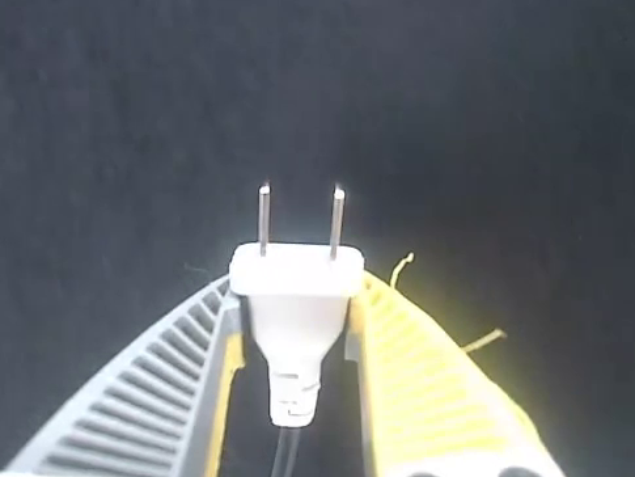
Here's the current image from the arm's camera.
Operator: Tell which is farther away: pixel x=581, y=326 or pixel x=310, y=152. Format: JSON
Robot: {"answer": "pixel x=581, y=326"}
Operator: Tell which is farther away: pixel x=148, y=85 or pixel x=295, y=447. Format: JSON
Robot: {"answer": "pixel x=295, y=447"}
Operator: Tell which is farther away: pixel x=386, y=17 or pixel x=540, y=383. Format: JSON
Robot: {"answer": "pixel x=540, y=383"}
